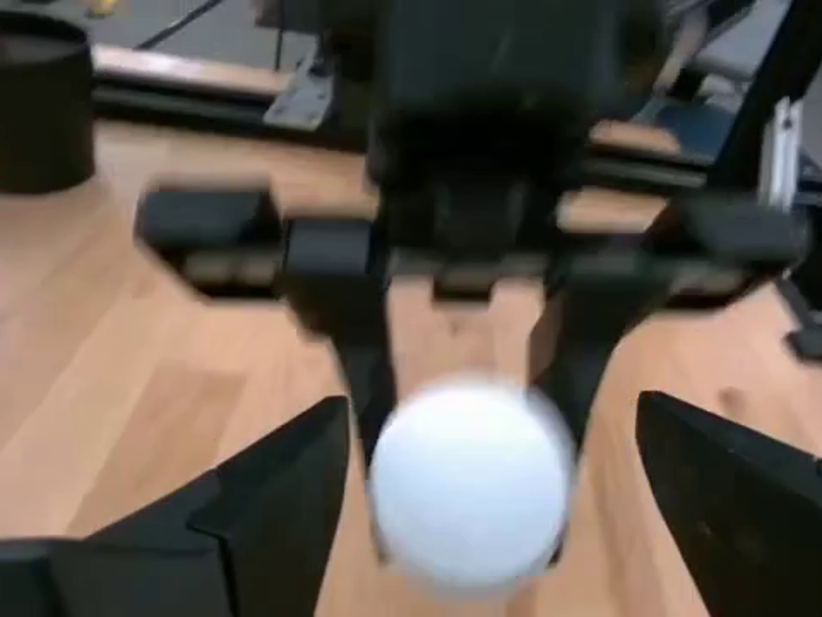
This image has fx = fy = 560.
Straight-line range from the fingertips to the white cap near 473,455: 1.4 centimeters.
